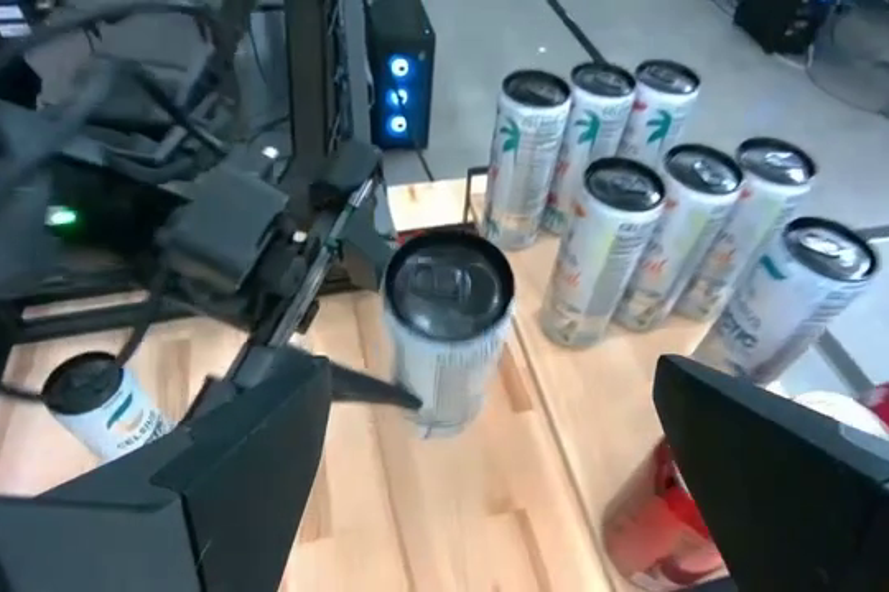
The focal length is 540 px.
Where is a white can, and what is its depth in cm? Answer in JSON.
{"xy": [667, 81], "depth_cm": 43.8}
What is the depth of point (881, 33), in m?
2.848
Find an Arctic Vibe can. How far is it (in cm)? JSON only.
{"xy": [700, 171], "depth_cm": 36.0}
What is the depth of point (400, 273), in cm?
22.3
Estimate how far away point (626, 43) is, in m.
3.022
